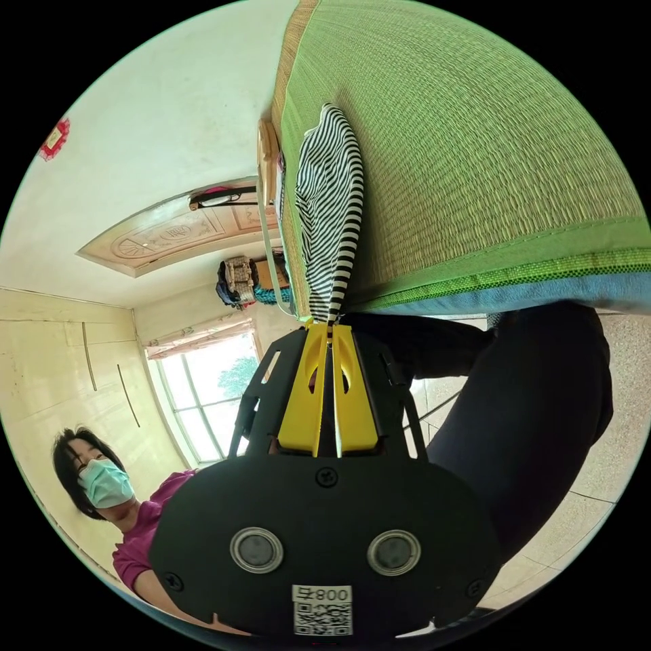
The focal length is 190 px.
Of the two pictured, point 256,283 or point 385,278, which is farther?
point 256,283

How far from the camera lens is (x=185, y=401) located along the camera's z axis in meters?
3.220

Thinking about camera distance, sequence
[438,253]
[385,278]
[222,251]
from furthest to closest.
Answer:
[222,251] > [385,278] > [438,253]

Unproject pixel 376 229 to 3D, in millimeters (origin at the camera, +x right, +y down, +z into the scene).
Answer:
(63, -132, 221)

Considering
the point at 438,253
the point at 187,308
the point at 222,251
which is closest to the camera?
the point at 438,253

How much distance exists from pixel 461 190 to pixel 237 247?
2.591 metres

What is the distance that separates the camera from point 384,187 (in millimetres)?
178

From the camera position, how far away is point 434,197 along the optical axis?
123mm

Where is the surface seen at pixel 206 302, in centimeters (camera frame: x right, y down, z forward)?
(-218.4, -51.7, 298.0)

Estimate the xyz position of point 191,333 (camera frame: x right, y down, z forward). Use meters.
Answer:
(-2.441, 0.031, 2.880)

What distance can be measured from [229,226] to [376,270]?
2229mm

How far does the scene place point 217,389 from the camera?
338.2 cm

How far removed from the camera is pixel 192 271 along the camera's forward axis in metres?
2.302

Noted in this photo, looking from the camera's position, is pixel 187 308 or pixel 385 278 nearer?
pixel 385 278

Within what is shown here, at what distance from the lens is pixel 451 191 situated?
105 mm

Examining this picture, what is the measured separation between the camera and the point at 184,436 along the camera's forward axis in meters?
3.205

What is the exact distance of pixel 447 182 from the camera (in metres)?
0.104

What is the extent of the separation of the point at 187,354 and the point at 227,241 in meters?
2.479

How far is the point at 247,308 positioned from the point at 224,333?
0.617 meters

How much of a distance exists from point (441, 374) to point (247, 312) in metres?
3.257

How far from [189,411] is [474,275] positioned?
477.3cm

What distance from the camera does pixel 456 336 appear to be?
411 millimetres

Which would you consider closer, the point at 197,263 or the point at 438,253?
the point at 438,253
